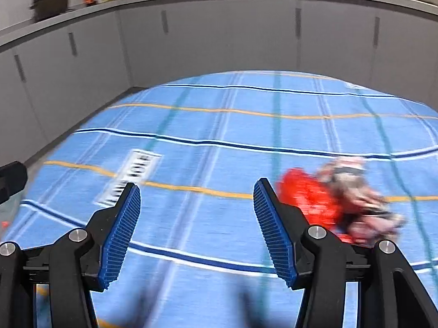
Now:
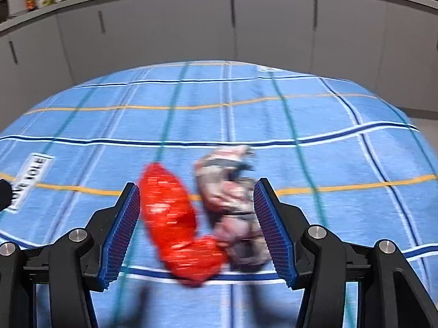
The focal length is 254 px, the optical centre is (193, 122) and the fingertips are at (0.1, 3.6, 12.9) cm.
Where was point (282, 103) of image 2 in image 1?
[375, 120]
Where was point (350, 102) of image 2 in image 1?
[430, 124]
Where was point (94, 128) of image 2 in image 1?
[200, 128]
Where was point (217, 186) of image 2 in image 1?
[359, 190]
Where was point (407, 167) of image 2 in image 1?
out of view
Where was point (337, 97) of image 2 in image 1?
[418, 119]
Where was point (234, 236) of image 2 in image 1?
[376, 233]
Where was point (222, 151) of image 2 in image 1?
[344, 160]
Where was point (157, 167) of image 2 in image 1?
[298, 172]
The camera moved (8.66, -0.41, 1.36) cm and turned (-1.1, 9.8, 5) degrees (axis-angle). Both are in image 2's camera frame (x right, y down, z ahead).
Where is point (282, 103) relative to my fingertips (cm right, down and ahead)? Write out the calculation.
Same point in image 1: (375, 120)
Lens distortion: too large to triangulate
Depth by eye ≈ 31.6 cm
Right of the camera ≈ 11.5 cm
Down from the camera ≈ -2.5 cm
Offset = (right, down, depth) − fingertips = (11.5, -2.5, 31.6) − (0.1, 3.6, 12.9) = (11.4, -6.1, 18.7) cm
Would closing now pinch that exact spot? no
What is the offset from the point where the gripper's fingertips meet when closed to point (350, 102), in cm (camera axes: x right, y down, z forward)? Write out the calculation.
Same point in image 1: (430, 124)
Lens distortion: too large to triangulate
Depth by eye ≈ 28.1 cm
Right of the camera ≈ 20.2 cm
Down from the camera ≈ -2.6 cm
Offset = (right, down, depth) − fingertips = (20.2, -2.6, 28.1) − (0.1, 3.6, 12.9) = (20.1, -6.2, 15.2) cm
Would closing now pinch that exact spot? no
